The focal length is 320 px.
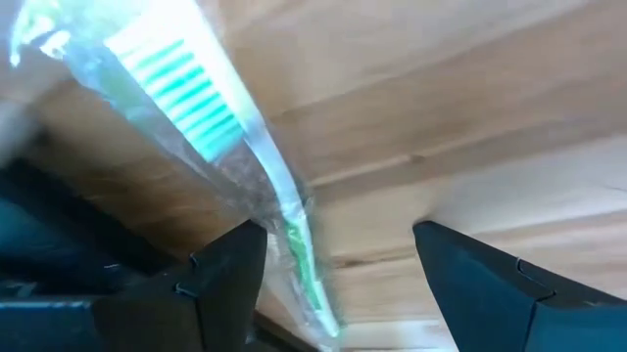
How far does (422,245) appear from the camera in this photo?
9.6 cm

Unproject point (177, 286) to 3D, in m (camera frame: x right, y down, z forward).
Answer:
(-0.026, 0.021, 0.060)

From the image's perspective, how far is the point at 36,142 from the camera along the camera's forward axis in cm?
9.1

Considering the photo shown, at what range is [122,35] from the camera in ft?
0.206

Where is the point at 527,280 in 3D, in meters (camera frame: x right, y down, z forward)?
(0.043, 0.020, 0.063)

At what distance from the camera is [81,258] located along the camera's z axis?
97 millimetres

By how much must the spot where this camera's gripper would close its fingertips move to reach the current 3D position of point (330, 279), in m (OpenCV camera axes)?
(-0.004, 0.021, 0.017)

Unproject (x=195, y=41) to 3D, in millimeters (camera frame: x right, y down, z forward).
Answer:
(-23, -27, 61)

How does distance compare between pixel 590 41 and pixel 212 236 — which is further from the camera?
pixel 212 236

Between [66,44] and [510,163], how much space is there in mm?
98

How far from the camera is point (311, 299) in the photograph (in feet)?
0.476

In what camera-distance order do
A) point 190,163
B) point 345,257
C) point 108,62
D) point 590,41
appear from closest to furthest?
1. point 590,41
2. point 108,62
3. point 190,163
4. point 345,257

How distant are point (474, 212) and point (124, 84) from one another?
0.294ft

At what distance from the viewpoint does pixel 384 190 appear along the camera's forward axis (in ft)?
0.261

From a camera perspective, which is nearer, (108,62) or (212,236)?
(108,62)

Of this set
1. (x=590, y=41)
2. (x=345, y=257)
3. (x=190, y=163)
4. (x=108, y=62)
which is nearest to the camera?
(x=590, y=41)

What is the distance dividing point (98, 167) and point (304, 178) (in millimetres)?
66

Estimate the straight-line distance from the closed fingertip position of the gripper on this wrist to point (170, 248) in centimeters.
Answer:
7.4

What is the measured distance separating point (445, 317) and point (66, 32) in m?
0.115

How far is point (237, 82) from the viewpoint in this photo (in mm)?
66

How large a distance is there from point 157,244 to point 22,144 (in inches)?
2.27

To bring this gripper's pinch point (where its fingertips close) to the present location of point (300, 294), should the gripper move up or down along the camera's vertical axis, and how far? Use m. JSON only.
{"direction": "down", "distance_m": 0.033}

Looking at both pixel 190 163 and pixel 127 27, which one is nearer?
pixel 127 27

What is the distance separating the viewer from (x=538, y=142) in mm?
62

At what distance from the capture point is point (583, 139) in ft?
0.197

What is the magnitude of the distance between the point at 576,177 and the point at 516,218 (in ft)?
0.057

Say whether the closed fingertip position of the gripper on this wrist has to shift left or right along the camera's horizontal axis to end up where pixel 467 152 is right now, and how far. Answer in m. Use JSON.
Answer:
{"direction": "right", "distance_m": 0.022}
